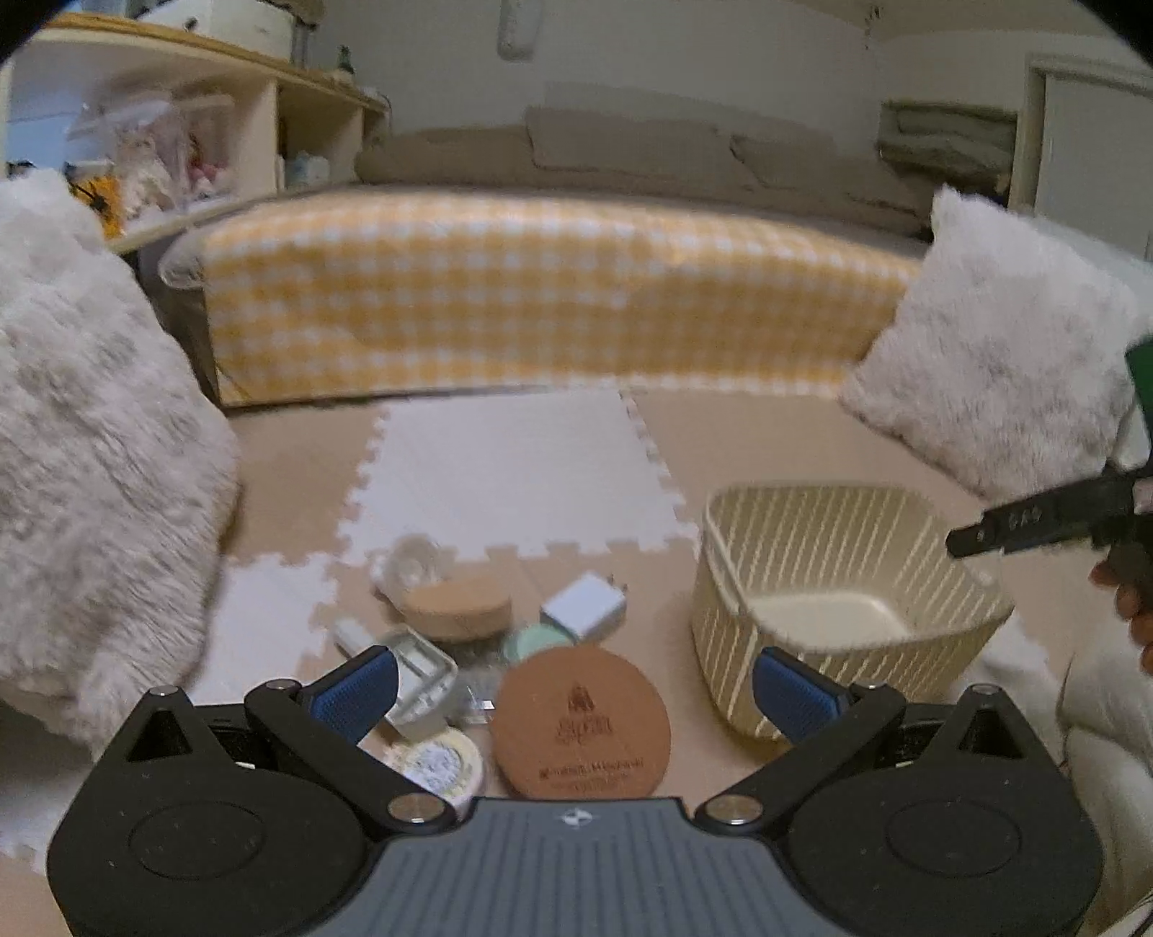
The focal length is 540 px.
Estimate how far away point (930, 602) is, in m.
0.313
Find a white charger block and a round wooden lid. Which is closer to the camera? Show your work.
White charger block: pixel (590, 606), depth ≈ 33.3 cm
Round wooden lid: pixel (578, 720), depth ≈ 26.3 cm
Comparison: 26.3 < 33.3
Closer to the camera: round wooden lid
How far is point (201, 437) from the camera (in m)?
0.334
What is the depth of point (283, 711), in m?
0.080
